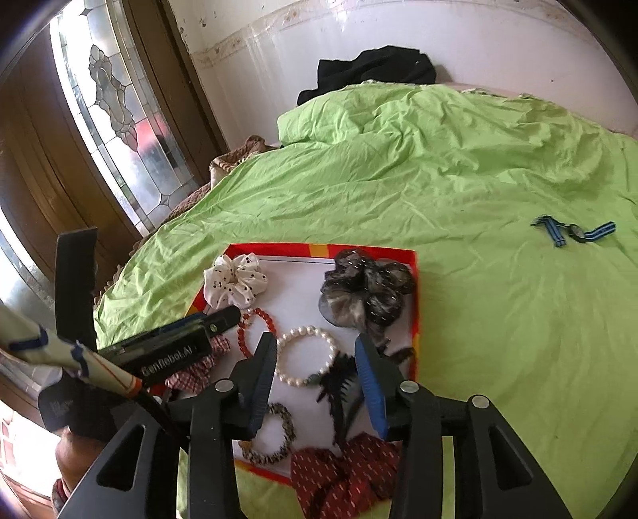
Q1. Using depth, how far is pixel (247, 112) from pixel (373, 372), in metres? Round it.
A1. 1.19 metres.

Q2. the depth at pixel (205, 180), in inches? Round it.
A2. 40 inches.

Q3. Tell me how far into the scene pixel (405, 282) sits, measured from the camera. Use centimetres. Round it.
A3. 24 centimetres.

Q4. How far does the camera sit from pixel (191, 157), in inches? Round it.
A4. 36 inches.

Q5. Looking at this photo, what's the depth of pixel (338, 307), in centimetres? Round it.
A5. 24 centimetres.

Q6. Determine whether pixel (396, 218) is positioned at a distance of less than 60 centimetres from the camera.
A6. Yes.

